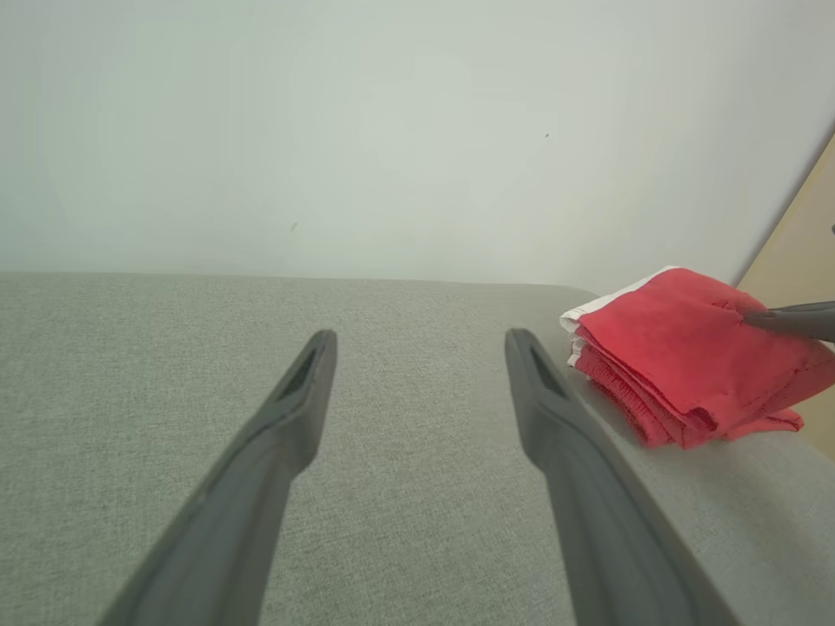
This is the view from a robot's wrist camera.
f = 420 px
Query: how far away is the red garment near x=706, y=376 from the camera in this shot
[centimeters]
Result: 34.2 centimeters.
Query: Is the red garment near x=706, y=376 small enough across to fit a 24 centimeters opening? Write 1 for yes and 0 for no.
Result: 1
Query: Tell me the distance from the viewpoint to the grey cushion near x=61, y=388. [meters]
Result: 0.234 meters.
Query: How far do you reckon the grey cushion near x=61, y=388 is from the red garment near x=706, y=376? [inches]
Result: 17.9 inches.
